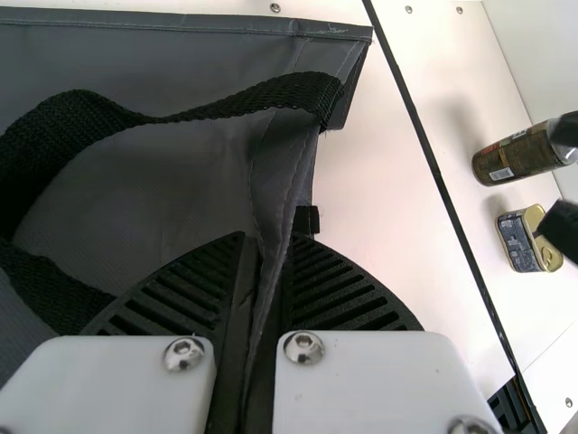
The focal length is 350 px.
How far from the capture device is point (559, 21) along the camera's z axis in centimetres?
61.1

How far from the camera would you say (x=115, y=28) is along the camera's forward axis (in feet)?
1.039

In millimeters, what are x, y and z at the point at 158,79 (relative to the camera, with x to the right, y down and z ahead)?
(-123, -124, 329)

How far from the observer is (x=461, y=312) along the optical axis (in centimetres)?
48.8

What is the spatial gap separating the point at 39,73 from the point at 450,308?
0.527 meters

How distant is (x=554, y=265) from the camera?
1.737ft

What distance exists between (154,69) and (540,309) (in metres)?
0.656

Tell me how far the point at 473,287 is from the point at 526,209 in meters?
0.150

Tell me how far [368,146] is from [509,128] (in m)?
0.345

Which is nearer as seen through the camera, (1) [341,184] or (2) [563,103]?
(1) [341,184]

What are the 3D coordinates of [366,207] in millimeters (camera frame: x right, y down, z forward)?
(99, -5, 454)

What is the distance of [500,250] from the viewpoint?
555 millimetres

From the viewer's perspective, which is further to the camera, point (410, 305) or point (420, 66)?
point (420, 66)

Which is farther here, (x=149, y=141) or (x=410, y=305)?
(x=410, y=305)

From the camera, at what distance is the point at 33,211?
0.261 meters

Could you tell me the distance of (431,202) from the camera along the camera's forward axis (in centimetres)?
50.9

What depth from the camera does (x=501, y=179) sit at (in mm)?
541
